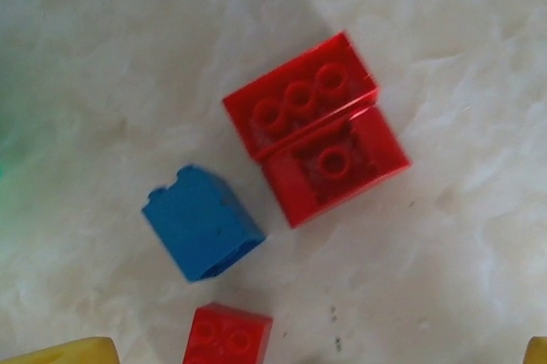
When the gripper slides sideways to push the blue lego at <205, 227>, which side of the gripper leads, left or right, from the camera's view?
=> left
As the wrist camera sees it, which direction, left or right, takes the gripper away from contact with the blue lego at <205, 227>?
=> right
